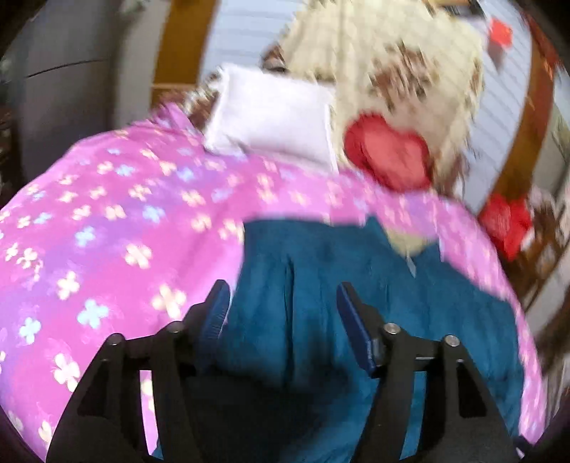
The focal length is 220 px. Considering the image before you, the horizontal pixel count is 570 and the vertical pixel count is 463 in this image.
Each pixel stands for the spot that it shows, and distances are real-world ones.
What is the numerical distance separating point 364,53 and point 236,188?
0.791 m

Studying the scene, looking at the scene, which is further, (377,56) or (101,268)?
(377,56)

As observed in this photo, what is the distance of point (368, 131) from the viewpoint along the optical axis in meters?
0.803

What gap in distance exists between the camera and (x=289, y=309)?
0.648ft

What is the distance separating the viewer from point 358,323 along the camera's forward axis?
0.079 meters

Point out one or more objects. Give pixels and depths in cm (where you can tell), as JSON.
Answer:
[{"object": "teal puffer jacket", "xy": [373, 285]}, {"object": "red bag", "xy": [506, 221]}, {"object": "grey cabinet", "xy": [60, 81]}, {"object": "white pillow", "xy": [270, 110], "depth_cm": 61.1}, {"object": "pink flowered bed", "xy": [107, 221], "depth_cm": 26.3}, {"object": "floral quilt", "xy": [385, 63], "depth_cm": 62.9}]

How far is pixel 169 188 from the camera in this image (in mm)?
369

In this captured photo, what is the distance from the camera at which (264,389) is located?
0.142 metres

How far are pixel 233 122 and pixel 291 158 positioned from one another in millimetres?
207

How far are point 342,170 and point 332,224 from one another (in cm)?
47.5

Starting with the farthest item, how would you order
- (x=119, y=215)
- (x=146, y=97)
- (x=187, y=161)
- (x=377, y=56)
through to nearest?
1. (x=146, y=97)
2. (x=377, y=56)
3. (x=187, y=161)
4. (x=119, y=215)

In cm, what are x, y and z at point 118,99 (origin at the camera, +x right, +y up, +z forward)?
(-116.4, 95.1, 101.5)

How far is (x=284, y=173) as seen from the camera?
542 mm

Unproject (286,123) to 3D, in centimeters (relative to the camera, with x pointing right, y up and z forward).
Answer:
(1.2, 33.8, 61.8)

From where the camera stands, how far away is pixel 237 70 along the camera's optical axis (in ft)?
2.070

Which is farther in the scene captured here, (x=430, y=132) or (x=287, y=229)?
(x=430, y=132)

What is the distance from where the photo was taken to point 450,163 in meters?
0.729

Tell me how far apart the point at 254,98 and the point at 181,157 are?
322mm
